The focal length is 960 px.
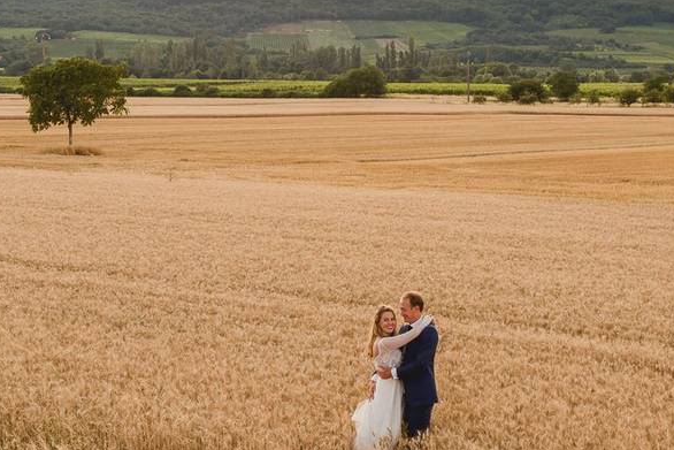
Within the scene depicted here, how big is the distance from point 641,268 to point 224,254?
10.8 metres

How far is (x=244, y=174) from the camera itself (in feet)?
178

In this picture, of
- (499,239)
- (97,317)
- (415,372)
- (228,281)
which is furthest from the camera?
(499,239)

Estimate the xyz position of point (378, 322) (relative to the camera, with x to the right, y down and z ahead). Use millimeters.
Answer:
(496, 1142, 11355)

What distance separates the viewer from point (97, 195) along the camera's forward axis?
41.1 meters

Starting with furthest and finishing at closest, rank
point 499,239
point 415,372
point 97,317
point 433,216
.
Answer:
point 433,216 > point 499,239 > point 97,317 > point 415,372

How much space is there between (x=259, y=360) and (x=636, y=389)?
5.79 m

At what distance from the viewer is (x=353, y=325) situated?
18.1 m

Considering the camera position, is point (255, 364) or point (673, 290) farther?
point (673, 290)

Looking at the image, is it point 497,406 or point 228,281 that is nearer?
point 497,406

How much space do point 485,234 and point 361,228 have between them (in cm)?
402

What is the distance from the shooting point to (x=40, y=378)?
14585 mm

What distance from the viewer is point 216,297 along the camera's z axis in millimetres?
20459

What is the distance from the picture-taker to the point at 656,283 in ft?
71.4

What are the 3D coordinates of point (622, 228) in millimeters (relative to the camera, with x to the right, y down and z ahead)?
(9552, 129, 31689)

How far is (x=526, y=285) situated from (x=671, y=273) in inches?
168

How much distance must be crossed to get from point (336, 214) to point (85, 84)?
3927cm

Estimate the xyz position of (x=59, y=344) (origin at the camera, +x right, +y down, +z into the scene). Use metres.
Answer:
(-4.64, 1.99, 16.69)

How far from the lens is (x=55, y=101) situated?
69.0 metres

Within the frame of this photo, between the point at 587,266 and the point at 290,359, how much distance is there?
1115cm

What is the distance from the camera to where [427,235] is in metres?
29.9

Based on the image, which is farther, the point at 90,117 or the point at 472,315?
the point at 90,117

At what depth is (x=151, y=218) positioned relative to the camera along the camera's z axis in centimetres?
3361
